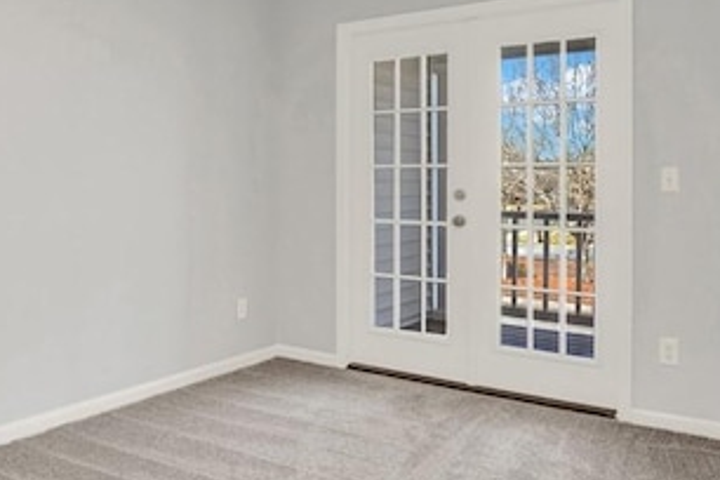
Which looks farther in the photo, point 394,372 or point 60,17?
point 394,372

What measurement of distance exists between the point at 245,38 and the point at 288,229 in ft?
4.09

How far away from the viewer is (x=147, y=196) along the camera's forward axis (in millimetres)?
3929

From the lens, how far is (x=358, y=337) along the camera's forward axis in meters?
4.71

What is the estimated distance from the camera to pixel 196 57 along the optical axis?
13.7ft

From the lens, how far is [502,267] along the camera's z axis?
4.22m

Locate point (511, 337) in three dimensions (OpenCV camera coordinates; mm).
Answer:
(793, 509, 4240)

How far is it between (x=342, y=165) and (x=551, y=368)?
163 cm

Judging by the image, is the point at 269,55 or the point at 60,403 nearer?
the point at 60,403

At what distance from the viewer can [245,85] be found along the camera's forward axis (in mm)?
4570

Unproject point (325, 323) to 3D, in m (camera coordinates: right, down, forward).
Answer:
(-0.23, 0.51, 4.78)

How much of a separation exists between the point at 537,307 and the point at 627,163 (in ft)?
2.86

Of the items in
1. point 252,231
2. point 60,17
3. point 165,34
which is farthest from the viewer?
point 252,231

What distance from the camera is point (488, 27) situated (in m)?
4.13

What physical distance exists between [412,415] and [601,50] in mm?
2035

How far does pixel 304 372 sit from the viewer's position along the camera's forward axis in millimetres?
4571

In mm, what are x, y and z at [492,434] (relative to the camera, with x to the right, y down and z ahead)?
(584, 869, 3626)

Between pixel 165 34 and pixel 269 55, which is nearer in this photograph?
pixel 165 34

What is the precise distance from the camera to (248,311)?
4710 millimetres

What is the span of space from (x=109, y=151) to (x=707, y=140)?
284cm

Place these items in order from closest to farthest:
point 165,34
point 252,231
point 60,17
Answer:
point 60,17 < point 165,34 < point 252,231

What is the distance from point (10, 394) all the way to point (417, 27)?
9.53ft

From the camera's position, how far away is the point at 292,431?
3.56 metres
